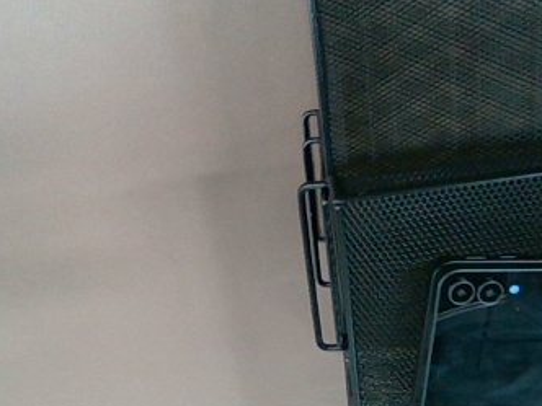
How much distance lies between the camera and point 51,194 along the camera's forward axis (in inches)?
16.83

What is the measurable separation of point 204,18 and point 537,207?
22.0 centimetres

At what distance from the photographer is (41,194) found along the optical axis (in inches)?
16.83

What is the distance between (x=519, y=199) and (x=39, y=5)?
11.63 inches

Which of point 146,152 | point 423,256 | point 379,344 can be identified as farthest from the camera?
point 146,152

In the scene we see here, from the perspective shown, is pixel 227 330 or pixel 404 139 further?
pixel 227 330

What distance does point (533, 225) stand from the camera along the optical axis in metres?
0.28

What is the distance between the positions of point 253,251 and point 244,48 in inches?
5.50

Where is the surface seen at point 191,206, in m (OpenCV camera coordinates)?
(-0.054, 0.002, 0.430)

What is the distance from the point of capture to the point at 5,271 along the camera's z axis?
0.45 meters

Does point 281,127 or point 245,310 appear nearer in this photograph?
point 281,127

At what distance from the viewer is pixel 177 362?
0.48m

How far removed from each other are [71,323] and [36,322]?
0.03 meters

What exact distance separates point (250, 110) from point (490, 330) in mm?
196

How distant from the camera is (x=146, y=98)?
0.40 meters

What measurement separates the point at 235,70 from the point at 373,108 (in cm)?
8.9

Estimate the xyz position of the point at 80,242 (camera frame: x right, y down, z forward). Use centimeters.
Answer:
(-13.5, 2.8, 44.0)

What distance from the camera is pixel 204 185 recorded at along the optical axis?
0.42 m

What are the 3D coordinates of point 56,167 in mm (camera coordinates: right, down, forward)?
(-145, -24, 420)

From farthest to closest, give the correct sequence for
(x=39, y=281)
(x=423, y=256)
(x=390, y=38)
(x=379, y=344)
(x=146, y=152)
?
1. (x=39, y=281)
2. (x=146, y=152)
3. (x=390, y=38)
4. (x=379, y=344)
5. (x=423, y=256)

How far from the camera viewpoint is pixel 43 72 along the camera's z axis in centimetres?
39.6

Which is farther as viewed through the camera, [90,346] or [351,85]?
[90,346]

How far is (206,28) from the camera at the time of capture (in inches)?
15.21
